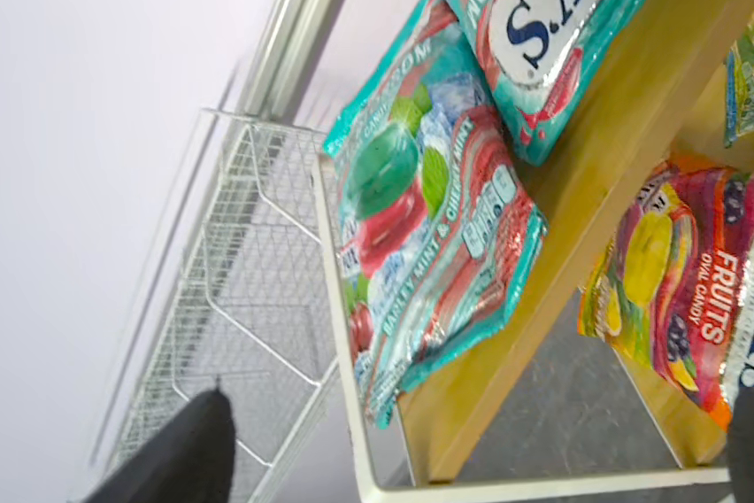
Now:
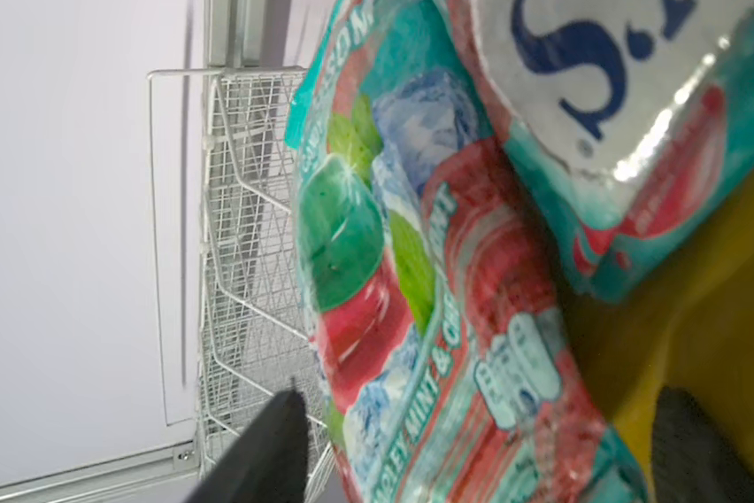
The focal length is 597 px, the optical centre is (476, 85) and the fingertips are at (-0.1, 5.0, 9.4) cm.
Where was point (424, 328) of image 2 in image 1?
[434, 215]
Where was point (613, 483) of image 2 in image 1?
[536, 231]
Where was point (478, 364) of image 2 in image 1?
[465, 225]
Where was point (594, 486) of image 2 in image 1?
[525, 245]
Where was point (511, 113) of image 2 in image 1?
[500, 67]
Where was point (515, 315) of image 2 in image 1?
[494, 174]
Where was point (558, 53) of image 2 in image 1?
[524, 34]
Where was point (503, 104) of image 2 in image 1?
[498, 63]
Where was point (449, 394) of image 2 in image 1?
[445, 247]
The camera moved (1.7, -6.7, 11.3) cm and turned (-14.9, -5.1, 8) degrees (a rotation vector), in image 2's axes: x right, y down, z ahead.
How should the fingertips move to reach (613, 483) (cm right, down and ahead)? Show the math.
In image 1: (536, 231)
Lens distortion: small
Without the rotation = (536, 231) rotated by (14.9, 5.1, -8) degrees = (597, 61)
Shift in y = 61 − 483 = -422 px
Pixels from centre = 61 − 85 = -24 px
Depth = (focal length × move down − pixels from centre × move ahead) ÷ shift = (597 × (-6.7) − (-24) × 11.3) ÷ (-422) = (-3999.9 − (-271.2)) ÷ (-422) = -3728.7 ÷ (-422) = 8.8 cm
Right of the camera ≈ 2.0 cm
Down from the camera ≈ 5.5 cm
From the fingertips = (right, down, depth) − fingertips = (2.0, 5.5, 8.8) − (-0.1, 5.0, 9.4) = (2.1, 0.5, -0.6) cm
Between the fingers? maybe
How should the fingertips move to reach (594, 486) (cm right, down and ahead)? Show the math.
In image 1: (525, 245)
Lens distortion: small
Without the rotation = (525, 245) rotated by (14.9, 5.1, -8) degrees = (587, 76)
Shift in y = 76 − 486 = -410 px
Pixels from centre = 76 − 85 = -9 px
Depth = (focal length × move down − pixels from centre × move ahead) ÷ shift = (597 × (-6.7) − (-9) × 11.3) ÷ (-410) = (-3999.9 − (-101.7)) ÷ (-410) = -3898.2 ÷ (-410) = 9.5 cm
Right of the camera ≈ 1.9 cm
Down from the camera ≈ 6.0 cm
From the fingertips = (right, down, depth) − fingertips = (1.9, 6.0, 9.5) − (-0.1, 5.0, 9.4) = (2.0, 1.0, 0.1) cm
Between the fingers? yes
